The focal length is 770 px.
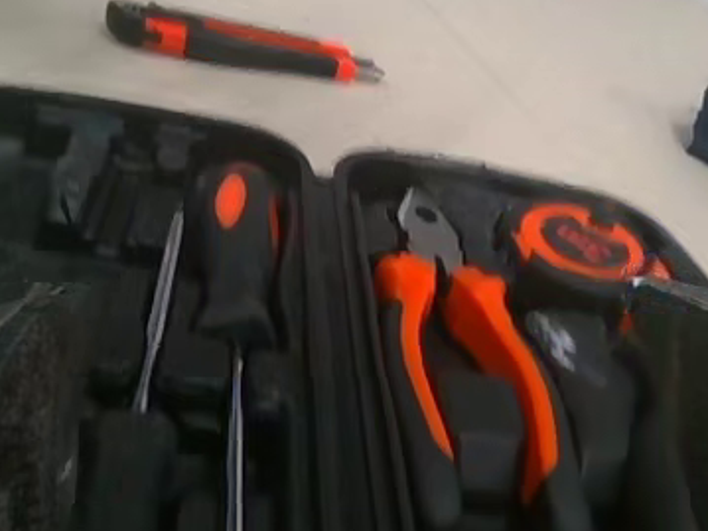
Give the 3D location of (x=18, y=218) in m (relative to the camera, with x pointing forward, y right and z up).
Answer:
(0.247, -0.111, 0.016)

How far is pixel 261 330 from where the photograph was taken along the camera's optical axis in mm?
214

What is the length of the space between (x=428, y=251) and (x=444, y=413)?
73 millimetres

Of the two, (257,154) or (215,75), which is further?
(215,75)

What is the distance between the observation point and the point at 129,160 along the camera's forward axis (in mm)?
271

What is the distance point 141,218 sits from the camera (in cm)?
25.2

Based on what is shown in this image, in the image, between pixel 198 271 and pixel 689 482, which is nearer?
pixel 689 482

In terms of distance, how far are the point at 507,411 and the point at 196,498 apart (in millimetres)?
87

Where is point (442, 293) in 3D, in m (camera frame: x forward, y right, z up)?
(0.257, 0.029, -0.009)

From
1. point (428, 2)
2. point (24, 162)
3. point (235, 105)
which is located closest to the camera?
point (24, 162)

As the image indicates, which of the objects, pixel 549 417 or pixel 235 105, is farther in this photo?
pixel 235 105

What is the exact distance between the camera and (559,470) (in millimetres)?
199

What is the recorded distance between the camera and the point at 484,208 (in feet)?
1.000

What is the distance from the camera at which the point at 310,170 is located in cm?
28.1

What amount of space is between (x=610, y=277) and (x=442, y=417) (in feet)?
0.316

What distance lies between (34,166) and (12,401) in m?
0.219

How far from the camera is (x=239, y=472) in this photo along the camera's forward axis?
0.589ft

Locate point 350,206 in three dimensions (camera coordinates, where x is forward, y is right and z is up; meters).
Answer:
(0.270, -0.002, 0.021)

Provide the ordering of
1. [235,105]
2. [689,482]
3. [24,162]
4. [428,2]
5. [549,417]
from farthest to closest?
1. [428,2]
2. [235,105]
3. [24,162]
4. [549,417]
5. [689,482]

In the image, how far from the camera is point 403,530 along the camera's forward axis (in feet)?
0.550

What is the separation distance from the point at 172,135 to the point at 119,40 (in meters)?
0.141

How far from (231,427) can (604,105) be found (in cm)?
39.0

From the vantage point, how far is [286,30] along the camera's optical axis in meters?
0.467
